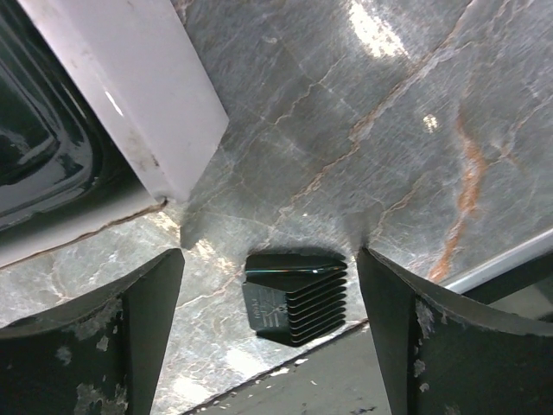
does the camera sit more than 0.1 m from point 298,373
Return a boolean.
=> true
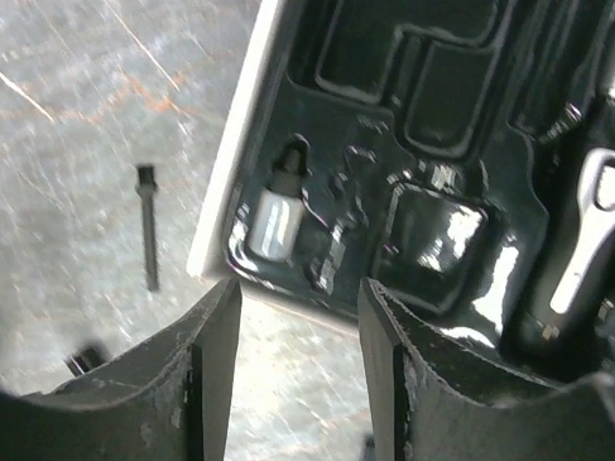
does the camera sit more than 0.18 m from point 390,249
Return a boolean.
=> true
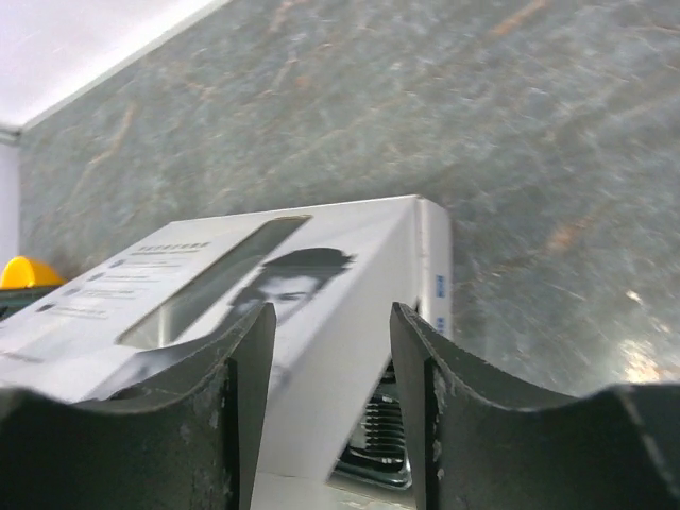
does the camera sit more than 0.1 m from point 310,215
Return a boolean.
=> true
